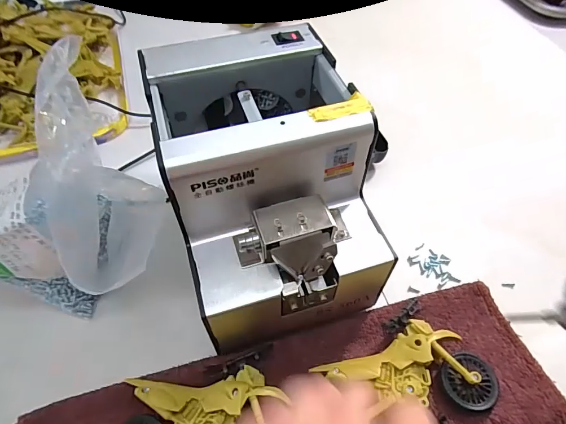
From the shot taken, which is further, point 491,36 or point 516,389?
point 491,36

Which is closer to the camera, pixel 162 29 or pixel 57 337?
pixel 57 337

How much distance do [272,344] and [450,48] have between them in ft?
1.781

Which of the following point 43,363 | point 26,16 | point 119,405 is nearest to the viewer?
point 119,405

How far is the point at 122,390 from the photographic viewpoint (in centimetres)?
25.4

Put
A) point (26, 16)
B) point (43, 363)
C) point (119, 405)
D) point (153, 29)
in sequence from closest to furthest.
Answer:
point (119, 405) → point (43, 363) → point (26, 16) → point (153, 29)

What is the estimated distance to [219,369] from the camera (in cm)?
25.9

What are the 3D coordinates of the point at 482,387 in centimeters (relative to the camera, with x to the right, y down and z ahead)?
(13.5, 11.9, 25.6)

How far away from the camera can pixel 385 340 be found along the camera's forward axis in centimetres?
28.6

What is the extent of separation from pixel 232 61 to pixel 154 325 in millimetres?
209

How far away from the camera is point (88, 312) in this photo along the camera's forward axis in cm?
29.7

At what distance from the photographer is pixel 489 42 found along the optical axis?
1.886 ft

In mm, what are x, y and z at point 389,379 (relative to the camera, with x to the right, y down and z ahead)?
(71, 112, 254)

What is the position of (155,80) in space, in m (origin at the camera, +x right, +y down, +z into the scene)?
(-0.083, -0.085, 0.246)

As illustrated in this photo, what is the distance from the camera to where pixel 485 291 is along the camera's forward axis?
0.302 meters

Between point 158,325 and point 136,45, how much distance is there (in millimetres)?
395

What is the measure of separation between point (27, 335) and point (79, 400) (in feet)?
0.236

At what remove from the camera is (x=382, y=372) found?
257 mm

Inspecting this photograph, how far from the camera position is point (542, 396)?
0.255 m

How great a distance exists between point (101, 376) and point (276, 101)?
241 mm

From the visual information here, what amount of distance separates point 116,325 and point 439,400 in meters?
0.243

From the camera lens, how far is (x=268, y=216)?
0.230m

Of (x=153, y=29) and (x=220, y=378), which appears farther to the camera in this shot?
(x=153, y=29)
